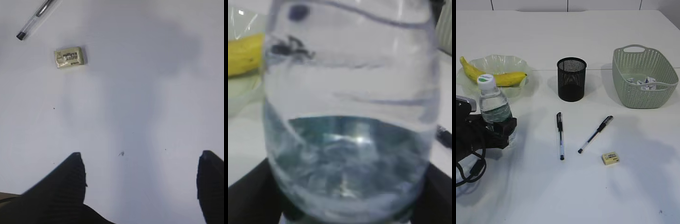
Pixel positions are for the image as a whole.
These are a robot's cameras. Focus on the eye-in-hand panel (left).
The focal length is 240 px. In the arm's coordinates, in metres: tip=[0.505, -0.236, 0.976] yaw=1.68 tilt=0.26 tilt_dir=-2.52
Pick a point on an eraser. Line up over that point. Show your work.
Eraser: pixel (70, 57)
Spot straight below the gripper: (155, 99)
Gap right in the picture ≈ -0.105 m
Gap up in the picture ≈ 0.051 m
Picture right, in the arm's axes = (cos(yaw), sin(yaw)) = (cos(1.68), sin(1.68)) = (-0.109, 0.994)
Picture up, in the arm's axes = (-sin(yaw), cos(yaw)) = (-0.994, -0.109)
Move = gap right · picture right + gap up · picture up = -0.105 · (-0.109, 0.994) + 0.051 · (-0.994, -0.109) = (-0.039, -0.110) m
Target = tip + move = (0.505, -0.236) + (-0.039, -0.110) = (0.466, -0.346) m
Distance to move = √((-0.039)² + (-0.110)²) = 0.117 m
Lined up before the move (within 0.02 m)? 0.117 ≥ 0.02, so no
